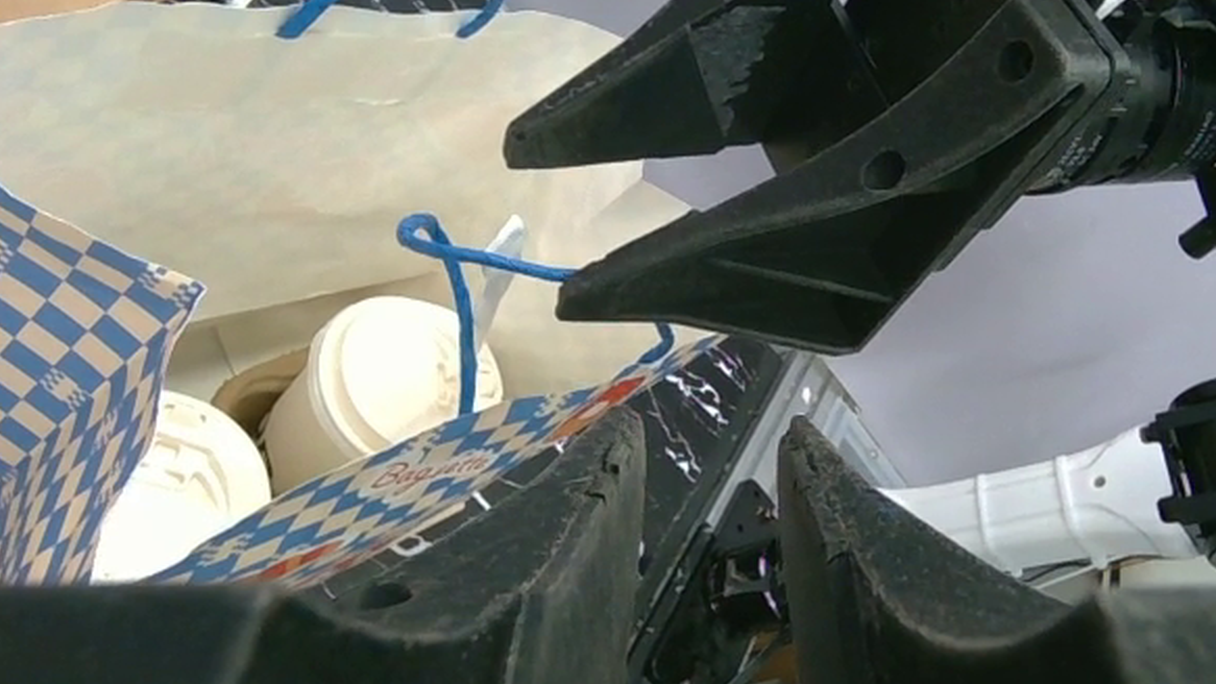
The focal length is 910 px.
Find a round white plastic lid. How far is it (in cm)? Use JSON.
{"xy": [388, 343], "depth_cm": 40.2}
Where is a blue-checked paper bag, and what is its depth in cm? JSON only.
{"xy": [15, 322], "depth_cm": 23.3}
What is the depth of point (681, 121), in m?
0.240
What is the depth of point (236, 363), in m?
0.474
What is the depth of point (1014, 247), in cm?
77.4
